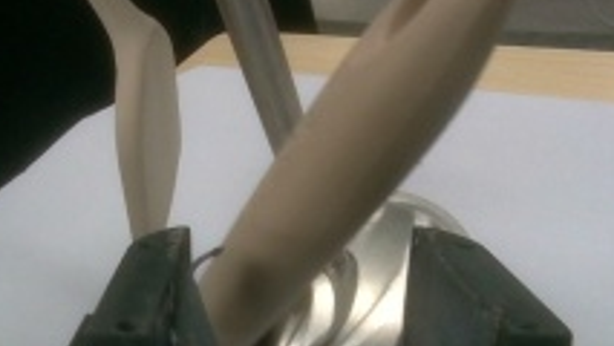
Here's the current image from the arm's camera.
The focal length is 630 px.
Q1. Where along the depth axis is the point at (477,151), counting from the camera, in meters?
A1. 0.402

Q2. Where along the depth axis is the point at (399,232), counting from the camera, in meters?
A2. 0.357

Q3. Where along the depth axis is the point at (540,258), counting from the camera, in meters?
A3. 0.327

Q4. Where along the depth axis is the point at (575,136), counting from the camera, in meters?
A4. 0.390

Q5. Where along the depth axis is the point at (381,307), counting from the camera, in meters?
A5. 0.322

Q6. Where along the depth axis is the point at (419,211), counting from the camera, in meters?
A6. 0.365

